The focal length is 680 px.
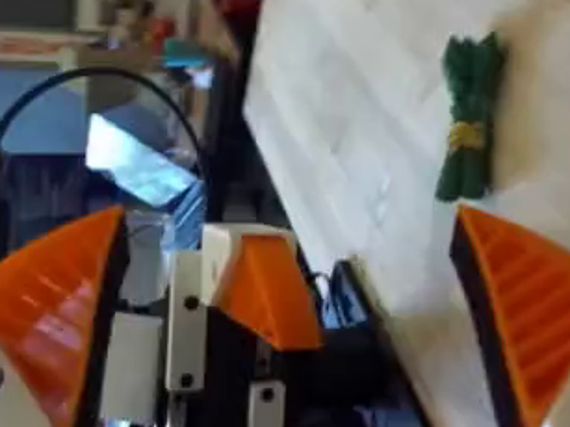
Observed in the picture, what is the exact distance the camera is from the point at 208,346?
35.1 cm

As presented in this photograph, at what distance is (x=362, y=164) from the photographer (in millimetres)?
612

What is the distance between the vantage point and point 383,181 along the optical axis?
0.573m

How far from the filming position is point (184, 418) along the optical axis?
1.155 ft

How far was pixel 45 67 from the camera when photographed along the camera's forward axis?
4073 mm

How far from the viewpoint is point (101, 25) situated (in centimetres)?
393.8

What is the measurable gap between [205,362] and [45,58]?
13.448 ft

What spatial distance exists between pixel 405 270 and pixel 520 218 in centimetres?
15.3

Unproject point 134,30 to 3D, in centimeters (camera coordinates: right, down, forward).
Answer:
(-67.3, -82.1, 300.9)

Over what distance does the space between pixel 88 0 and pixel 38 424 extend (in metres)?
4.238

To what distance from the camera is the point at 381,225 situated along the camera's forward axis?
57.6cm

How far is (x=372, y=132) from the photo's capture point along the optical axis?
0.595 m

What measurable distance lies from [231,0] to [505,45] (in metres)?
1.644

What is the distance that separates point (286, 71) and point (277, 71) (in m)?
0.039

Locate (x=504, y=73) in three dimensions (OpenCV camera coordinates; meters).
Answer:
(0.132, -0.085, 0.408)

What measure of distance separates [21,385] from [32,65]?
169.19 inches

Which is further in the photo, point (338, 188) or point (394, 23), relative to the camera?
point (338, 188)

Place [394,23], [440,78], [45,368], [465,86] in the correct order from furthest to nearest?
[394,23], [440,78], [465,86], [45,368]

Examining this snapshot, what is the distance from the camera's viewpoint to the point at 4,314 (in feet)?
0.454

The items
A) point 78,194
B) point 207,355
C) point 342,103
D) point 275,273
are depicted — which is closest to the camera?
point 275,273

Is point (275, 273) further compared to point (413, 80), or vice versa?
point (413, 80)

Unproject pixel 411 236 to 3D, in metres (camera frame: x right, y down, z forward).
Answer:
(0.097, 0.018, 0.524)

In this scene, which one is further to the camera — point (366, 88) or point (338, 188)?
point (338, 188)
